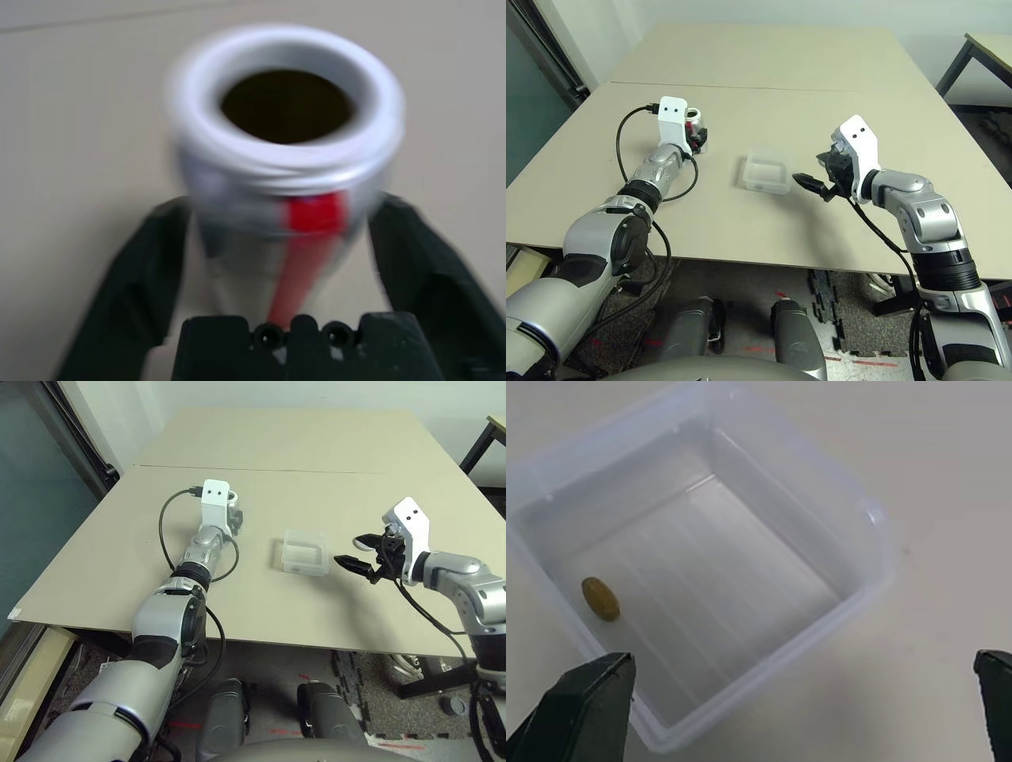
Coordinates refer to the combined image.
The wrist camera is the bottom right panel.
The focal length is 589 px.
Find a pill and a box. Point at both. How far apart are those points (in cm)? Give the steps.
Pill: pixel (603, 598), depth: about 22.7 cm
Box: pixel (719, 578), depth: about 24.3 cm
Gap across the image: about 4.5 cm
Depth gap = 24.3 - 22.7 = 1.6 cm
Total distance = sqrt(gap across the image^2 + depth gap^2) = sqrt(4.5^2 + 1.6^2) = 4.8 cm
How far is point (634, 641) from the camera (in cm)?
22.8
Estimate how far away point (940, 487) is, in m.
0.266
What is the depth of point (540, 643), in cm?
22.7
